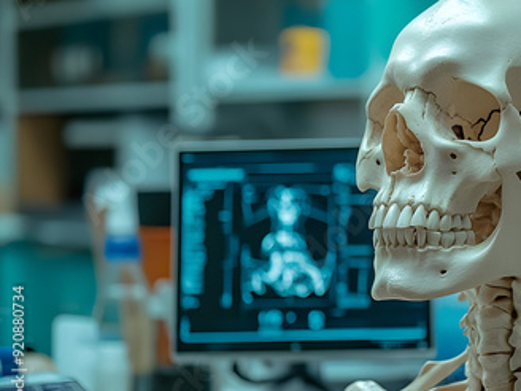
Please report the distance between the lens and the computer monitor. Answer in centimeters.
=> 264
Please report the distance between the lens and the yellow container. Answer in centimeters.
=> 392
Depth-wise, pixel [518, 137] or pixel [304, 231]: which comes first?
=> pixel [518, 137]
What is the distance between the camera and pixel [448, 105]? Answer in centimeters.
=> 207
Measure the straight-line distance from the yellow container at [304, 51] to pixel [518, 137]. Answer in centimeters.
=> 197
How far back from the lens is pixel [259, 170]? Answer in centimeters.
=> 265
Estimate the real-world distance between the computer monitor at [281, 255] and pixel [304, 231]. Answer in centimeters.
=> 6
